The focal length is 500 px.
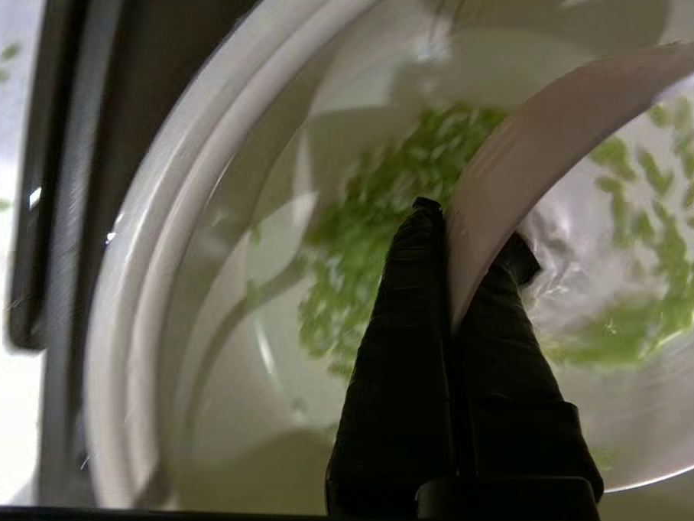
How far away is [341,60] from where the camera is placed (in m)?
0.194

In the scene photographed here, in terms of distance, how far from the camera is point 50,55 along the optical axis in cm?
23.1

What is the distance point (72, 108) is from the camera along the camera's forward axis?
0.780 ft

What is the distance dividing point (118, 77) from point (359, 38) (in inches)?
4.51

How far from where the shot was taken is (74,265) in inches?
10.21

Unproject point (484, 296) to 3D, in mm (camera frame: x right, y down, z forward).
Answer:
(28, 7, 98)

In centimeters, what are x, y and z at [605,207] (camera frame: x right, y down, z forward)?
(8.1, -1.7, 14.8)

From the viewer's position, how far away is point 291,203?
21.4cm

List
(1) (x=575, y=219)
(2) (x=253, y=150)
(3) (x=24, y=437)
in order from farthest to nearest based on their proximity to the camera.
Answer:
(3) (x=24, y=437)
(2) (x=253, y=150)
(1) (x=575, y=219)

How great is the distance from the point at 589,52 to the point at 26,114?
0.245 m

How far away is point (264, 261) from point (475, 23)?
0.128 m

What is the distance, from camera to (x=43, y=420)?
11.11 inches

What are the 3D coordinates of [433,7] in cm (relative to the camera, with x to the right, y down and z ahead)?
(3.3, -9.4, 18.3)

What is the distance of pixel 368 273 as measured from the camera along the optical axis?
0.222 m

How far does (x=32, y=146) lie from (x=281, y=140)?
0.124 m

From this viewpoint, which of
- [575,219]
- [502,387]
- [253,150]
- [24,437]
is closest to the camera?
[502,387]

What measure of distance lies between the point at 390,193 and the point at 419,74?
5.0cm

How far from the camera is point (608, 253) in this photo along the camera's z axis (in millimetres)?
154

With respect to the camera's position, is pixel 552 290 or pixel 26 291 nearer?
pixel 552 290

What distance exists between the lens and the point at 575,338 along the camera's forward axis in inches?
6.44

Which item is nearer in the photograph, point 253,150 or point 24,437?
point 253,150
